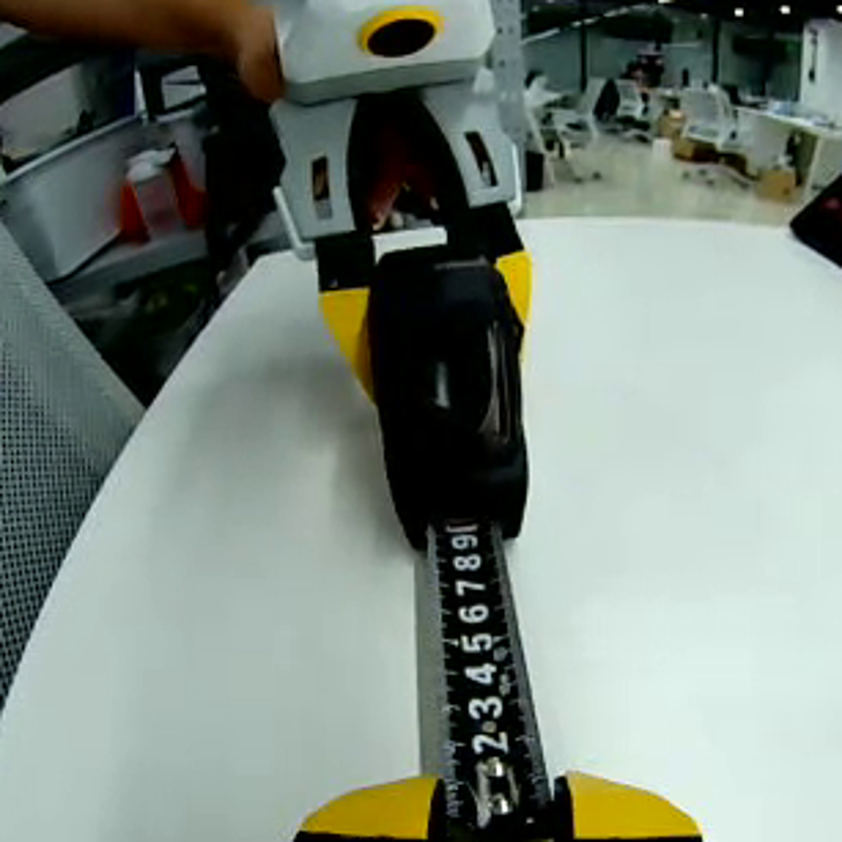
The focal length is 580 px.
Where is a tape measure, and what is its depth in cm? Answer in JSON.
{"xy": [489, 744], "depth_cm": 12.1}
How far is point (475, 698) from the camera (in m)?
0.13
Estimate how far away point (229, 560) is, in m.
0.18
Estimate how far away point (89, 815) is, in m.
0.11
